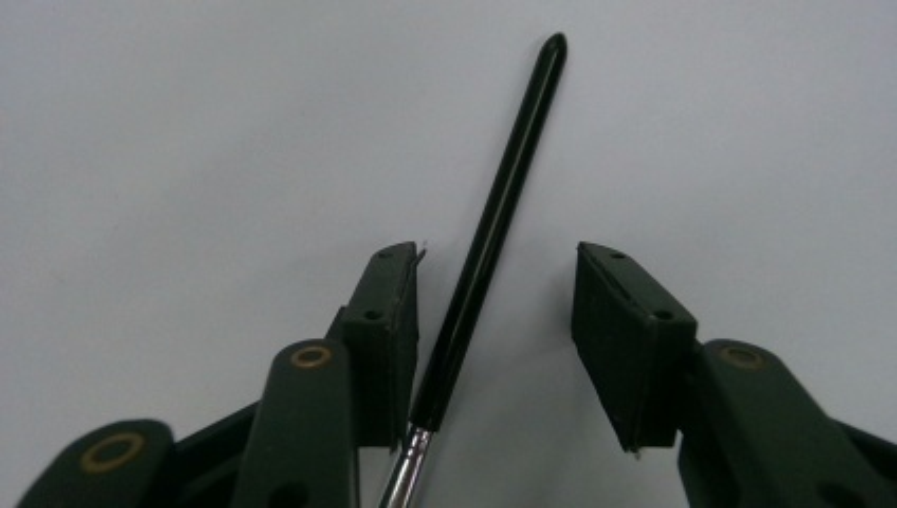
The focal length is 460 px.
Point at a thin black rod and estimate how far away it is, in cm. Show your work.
Position in the image: (434, 394)
Edges: (423, 426), (560, 34)
Size in pixels = √((560 - 423)² + (426 - 34)²) = 415 px
True size ≈ 10.3 cm
Distance from the camera = focal length · true size / size in pixels = 460 · 10.3 / 415 = 11.4 cm
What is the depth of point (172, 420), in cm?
10.8
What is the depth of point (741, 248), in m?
0.11
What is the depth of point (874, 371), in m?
0.11
